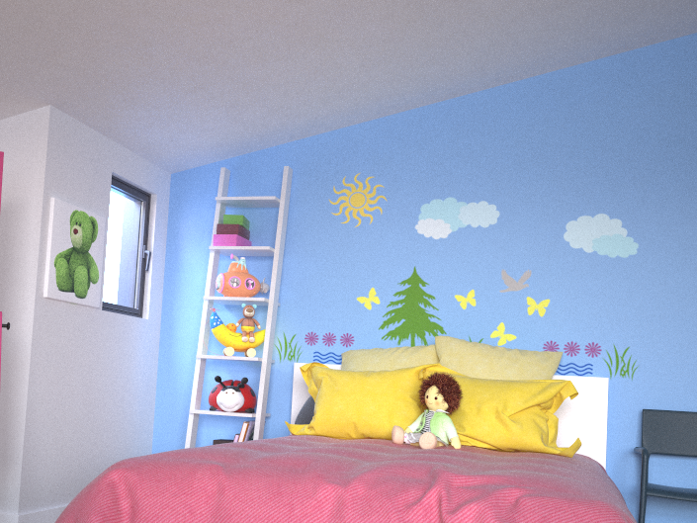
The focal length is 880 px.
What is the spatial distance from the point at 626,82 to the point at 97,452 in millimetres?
3151

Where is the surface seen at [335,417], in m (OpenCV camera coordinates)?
(-0.06, 0.68, 3.79)

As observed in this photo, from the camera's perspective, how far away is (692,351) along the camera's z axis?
13.6ft

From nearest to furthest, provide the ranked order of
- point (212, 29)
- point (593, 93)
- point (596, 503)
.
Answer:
1. point (596, 503)
2. point (212, 29)
3. point (593, 93)

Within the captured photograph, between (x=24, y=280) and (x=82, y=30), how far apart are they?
1.12 meters

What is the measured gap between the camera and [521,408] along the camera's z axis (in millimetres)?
3617

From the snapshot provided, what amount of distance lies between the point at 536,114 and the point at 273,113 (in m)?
1.32

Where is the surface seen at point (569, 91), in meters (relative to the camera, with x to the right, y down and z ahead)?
(1.09, -0.84, 4.48)

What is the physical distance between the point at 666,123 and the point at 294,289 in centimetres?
201

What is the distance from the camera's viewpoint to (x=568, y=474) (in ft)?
9.08

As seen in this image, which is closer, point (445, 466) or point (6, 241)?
point (445, 466)

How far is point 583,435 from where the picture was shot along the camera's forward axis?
413 centimetres

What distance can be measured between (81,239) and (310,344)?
1313 mm

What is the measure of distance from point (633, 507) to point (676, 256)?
1197mm

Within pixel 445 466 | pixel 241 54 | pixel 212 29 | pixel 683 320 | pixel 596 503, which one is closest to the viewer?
pixel 596 503

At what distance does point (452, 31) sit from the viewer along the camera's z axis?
12.6ft

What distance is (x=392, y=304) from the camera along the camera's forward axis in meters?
4.54

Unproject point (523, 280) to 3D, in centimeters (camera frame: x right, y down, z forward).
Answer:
(86, 10, 439)

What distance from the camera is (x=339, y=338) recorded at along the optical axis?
457 centimetres

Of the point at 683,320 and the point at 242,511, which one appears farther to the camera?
the point at 683,320

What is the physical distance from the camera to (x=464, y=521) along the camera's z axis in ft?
7.21

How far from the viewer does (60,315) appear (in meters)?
3.87

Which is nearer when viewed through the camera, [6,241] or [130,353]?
[6,241]
